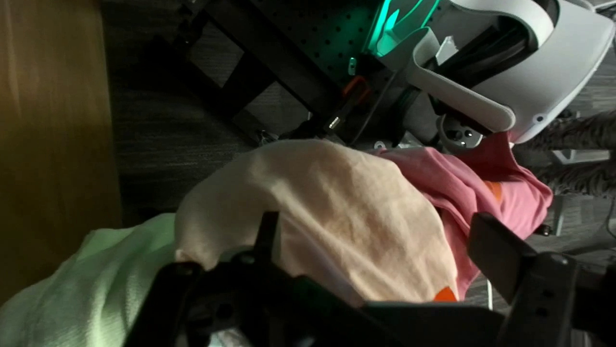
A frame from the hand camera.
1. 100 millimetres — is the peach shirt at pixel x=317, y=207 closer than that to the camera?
No.
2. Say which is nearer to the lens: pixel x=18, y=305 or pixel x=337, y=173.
Pixel x=337, y=173 is the nearer one.
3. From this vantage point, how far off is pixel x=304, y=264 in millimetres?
It's about 203 millimetres away.
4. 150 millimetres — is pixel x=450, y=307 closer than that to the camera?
Yes.
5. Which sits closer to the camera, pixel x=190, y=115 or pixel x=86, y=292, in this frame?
Pixel x=86, y=292 is nearer the lens.
